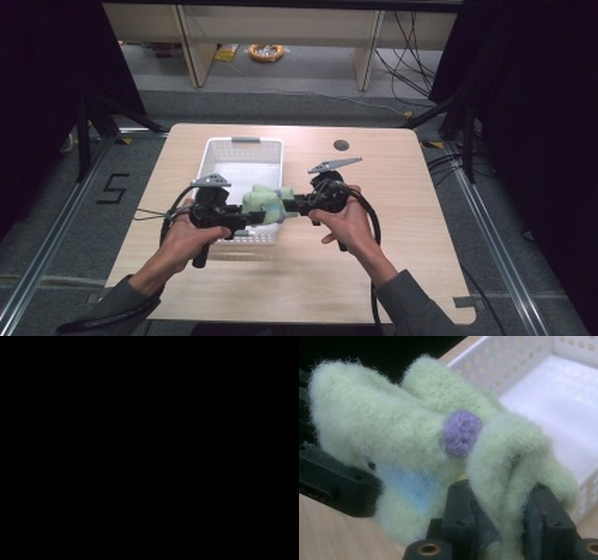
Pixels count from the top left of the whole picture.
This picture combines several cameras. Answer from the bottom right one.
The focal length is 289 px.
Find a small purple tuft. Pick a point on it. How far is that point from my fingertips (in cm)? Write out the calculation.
Where the fingertips would meet: pixel (491, 500), depth ~ 11.2 cm
Small purple tuft: pixel (463, 431), depth ~ 8.3 cm
Ahead = object depth - fingertip depth = 8.3 - 11.2 = -2.9 cm
Right of the fingertips ~ -1.0 cm
Down from the fingertips ~ -2.1 cm
Straight-line distance = sqrt(ahead**2 + right**2 + down**2) = sqrt((-2.9)**2 + (-1.0)**2 + (-2.1)**2) = 3.7 cm
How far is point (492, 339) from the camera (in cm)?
33.9
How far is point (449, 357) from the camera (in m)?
0.484
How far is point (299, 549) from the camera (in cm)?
36.1
